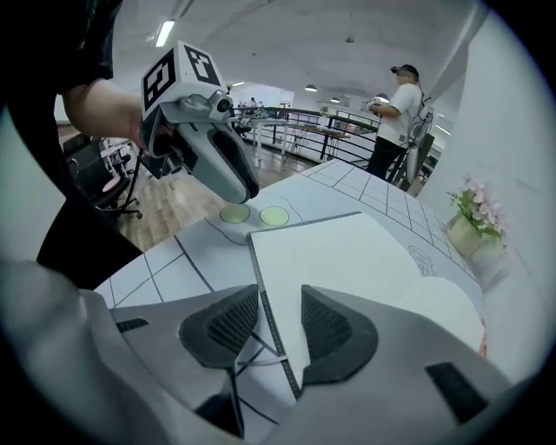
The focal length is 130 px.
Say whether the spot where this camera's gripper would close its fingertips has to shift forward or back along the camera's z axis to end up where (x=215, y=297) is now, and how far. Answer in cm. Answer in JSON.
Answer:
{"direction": "back", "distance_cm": 2.8}

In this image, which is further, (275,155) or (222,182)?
(275,155)

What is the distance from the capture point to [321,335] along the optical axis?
0.07 meters

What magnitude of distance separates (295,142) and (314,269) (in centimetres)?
320.0

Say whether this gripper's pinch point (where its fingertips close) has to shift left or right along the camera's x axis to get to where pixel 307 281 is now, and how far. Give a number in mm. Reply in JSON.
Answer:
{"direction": "right", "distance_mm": 37}

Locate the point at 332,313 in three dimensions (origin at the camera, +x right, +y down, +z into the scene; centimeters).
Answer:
(3.1, 5.5, 6.6)

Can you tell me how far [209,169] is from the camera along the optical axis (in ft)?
0.37

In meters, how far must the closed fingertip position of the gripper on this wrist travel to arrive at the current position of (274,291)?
0.03

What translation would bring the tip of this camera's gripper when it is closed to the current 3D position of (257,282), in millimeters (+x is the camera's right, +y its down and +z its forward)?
(-17, 11, 24)

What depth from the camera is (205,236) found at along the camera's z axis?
0.17 meters

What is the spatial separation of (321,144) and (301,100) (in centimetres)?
287.0

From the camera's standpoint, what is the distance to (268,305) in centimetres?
11.4

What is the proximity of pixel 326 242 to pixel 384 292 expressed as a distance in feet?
0.33

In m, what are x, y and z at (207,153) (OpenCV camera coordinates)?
(-0.070, -0.066, 0.108)

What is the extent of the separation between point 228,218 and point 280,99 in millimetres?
5720

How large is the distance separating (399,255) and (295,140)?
3189 millimetres

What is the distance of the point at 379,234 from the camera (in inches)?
7.74

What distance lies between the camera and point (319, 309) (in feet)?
0.26

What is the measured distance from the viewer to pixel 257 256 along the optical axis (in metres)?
0.15

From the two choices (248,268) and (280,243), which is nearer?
(248,268)

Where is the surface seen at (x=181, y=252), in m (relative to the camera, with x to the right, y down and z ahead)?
(-0.128, 0.040, 0.143)

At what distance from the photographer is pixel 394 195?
1.041 feet

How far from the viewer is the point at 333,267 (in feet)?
0.49

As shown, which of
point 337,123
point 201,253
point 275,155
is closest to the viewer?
point 201,253

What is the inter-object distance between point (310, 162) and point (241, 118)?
1.60 metres

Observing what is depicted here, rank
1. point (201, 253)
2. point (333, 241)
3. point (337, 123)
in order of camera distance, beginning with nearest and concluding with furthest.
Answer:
point (201, 253), point (333, 241), point (337, 123)

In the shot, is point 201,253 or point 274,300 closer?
point 274,300
